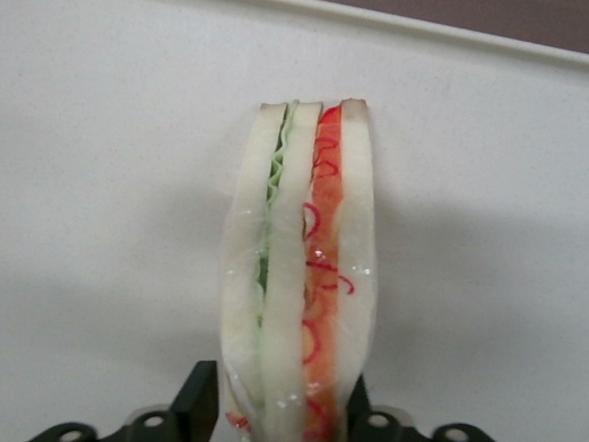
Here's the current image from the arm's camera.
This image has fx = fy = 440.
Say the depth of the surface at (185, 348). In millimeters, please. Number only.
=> 222
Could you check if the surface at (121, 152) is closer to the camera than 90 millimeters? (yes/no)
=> no
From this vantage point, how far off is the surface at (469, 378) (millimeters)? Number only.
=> 217
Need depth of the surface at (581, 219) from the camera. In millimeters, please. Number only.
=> 197
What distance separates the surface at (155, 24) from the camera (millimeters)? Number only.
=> 191
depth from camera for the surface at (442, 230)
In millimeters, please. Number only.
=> 202
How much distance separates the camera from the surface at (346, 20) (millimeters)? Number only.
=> 186
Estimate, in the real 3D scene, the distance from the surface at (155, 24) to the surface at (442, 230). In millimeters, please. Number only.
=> 155
